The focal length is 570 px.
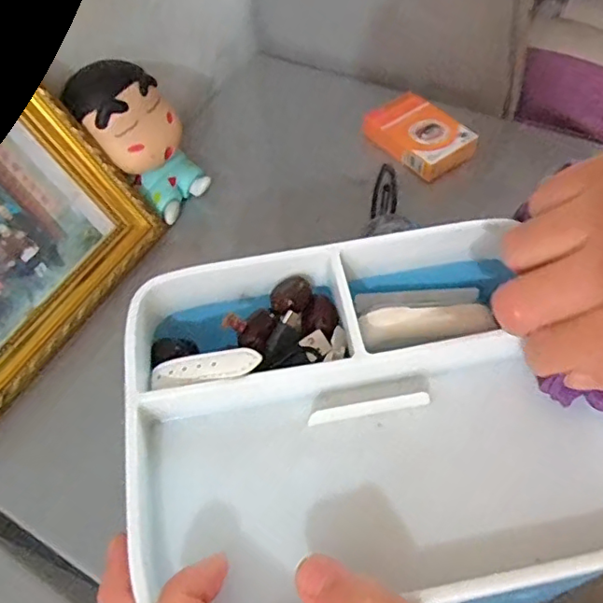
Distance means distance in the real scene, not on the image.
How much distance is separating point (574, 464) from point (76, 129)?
373 mm

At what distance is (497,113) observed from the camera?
528mm

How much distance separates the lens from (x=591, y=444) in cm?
23.1

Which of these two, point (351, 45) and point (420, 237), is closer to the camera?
point (420, 237)

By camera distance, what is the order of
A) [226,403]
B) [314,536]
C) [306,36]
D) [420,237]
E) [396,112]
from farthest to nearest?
1. [306,36]
2. [396,112]
3. [420,237]
4. [226,403]
5. [314,536]

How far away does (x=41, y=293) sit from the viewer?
397mm

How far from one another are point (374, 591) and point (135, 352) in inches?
5.47

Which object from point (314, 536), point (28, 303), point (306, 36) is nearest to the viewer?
point (314, 536)

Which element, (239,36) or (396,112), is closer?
(396,112)

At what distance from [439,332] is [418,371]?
0.029 metres

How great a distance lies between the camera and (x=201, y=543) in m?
0.220

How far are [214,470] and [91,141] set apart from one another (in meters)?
0.279

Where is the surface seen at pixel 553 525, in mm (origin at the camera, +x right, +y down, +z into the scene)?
(98, 87, 220)

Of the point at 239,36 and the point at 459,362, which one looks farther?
the point at 239,36

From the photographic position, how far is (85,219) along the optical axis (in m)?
0.418

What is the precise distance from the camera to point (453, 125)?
1.600 ft

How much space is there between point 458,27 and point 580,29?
141 millimetres

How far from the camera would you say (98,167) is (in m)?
0.416

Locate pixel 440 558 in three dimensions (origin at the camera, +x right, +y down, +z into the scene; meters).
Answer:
(0.052, 0.097, 0.213)

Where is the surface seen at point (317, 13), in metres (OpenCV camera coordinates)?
(0.016, -0.275, 0.542)

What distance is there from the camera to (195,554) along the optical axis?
21.7 cm

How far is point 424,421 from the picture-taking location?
24.8cm

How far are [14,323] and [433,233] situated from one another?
28.3 centimetres
